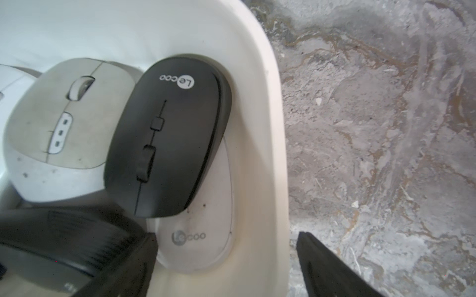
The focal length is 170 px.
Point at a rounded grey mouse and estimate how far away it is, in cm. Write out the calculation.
Pixel: (64, 123)
Endpoints: (41, 202), (84, 58)
Span in the image = sqrt((84 - 41)^2 + (202 - 58)^2) = 150 px
Real span: about 8.5 cm
Depth = focal length * real span / span in the image = 170 * 8.5 / 150 = 9.6 cm
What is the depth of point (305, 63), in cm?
14.1
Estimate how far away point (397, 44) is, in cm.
14.4
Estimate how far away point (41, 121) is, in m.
0.097
